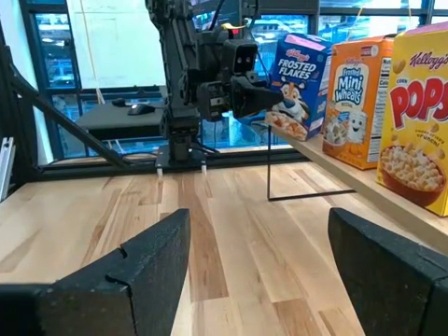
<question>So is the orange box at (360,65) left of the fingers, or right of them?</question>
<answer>right</answer>
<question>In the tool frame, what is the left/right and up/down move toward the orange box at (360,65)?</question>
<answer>109 mm to the right; 47 mm up</answer>
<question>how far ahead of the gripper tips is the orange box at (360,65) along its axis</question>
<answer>about 206 mm</answer>
